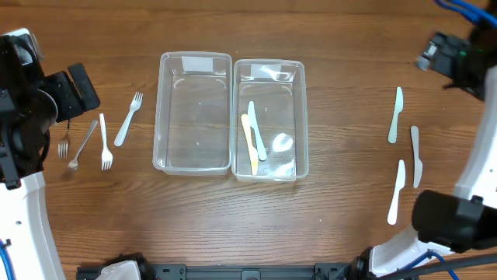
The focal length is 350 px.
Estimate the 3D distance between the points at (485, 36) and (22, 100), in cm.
59.7
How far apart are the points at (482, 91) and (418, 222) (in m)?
0.273
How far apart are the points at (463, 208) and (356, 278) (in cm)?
36.6
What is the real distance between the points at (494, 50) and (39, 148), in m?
0.564
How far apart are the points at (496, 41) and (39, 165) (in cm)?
56.5
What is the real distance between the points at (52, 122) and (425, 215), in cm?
52.3
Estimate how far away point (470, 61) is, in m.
0.545
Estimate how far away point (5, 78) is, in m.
0.384
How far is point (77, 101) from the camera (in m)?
0.509
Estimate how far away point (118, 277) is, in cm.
58.7
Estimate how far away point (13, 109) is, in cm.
38.0
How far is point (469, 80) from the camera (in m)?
0.597
